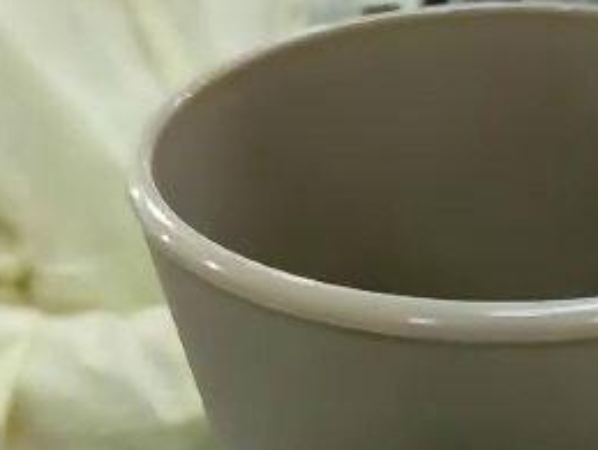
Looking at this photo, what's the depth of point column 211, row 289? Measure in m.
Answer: 0.066
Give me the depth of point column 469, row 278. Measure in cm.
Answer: 12.7
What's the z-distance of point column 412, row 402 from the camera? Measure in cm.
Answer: 6.1
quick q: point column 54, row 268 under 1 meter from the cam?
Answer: yes
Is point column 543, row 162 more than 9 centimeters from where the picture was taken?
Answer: yes
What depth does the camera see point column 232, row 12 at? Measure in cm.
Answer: 68.7
